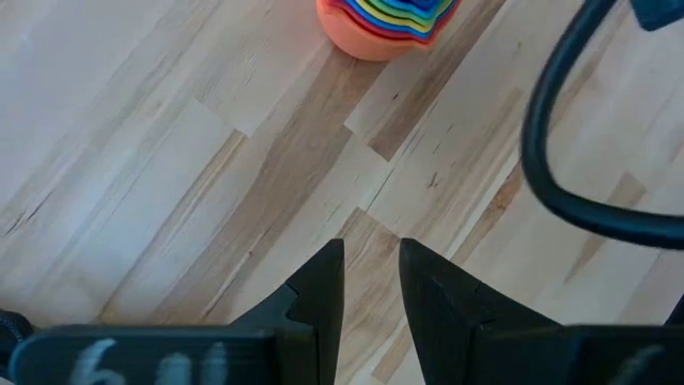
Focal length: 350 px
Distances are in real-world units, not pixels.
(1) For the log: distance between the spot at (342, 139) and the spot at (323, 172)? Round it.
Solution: Roughly 0.03m in a straight line.
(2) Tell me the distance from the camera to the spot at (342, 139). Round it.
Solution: Around 0.25m.
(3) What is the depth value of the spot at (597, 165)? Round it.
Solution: I'd estimate 0.30m.
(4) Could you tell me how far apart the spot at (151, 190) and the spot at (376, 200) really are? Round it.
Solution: roughly 0.15m
